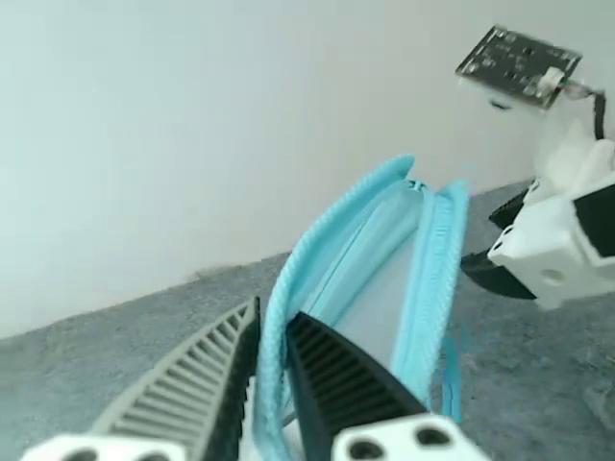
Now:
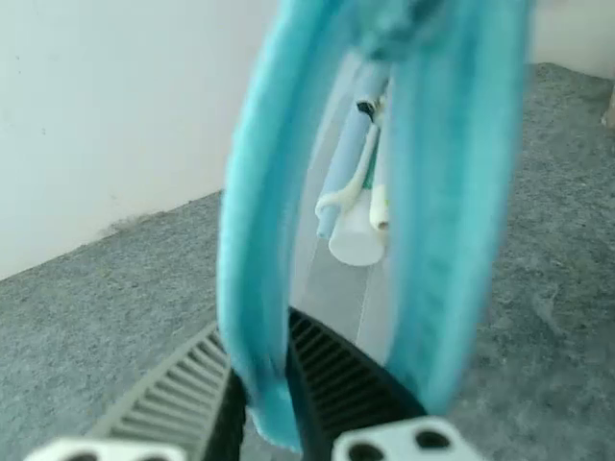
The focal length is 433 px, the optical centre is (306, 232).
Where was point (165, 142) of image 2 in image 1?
[251, 207]
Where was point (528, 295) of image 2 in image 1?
[580, 387]
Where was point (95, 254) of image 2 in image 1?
[179, 296]
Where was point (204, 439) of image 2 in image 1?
on the gripper
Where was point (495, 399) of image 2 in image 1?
out of view
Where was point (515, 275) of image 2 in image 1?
[569, 367]
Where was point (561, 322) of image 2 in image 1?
[611, 417]
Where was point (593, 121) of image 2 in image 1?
out of view
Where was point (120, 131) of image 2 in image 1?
[217, 194]
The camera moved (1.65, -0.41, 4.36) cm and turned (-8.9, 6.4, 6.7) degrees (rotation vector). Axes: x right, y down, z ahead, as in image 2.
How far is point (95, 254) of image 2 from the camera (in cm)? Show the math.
Same point in image 1: (179, 296)
Lens distortion: small
Corrected for the turn = (179, 296) rotated by (8.9, -6.4, -6.7) degrees = (131, 247)
Parallax in x = 131 - 95 = 36 px
Pixels from centre = 131 - 306 = -175 px
Depth = (focal length * move right - pixels from centre * move ahead) / parallax = (433 * 1.65 - (-175) * 4.36) / 36 = (714.45 - (-763)) / 36 = 1477.45 / 36 = 41.0 cm
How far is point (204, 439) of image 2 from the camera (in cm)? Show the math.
Same point in image 1: it moves with the camera, so can't triangulate
Depth: about 7.6 cm
